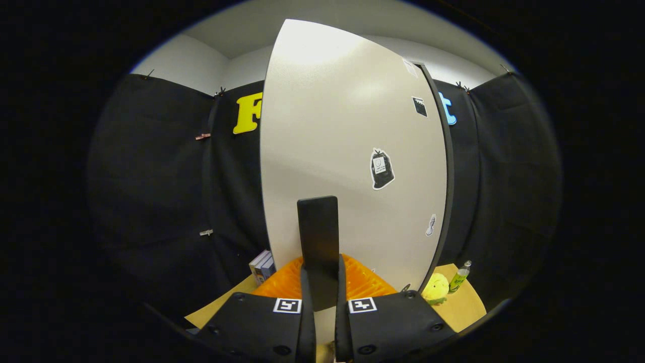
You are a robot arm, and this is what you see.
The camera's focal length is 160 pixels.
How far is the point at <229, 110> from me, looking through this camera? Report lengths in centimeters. 77.3
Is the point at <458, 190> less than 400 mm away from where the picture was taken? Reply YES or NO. NO.
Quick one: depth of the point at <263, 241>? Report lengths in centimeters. 84.3
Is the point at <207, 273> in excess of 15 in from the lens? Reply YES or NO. YES.
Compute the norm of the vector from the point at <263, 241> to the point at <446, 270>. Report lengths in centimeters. 101.8
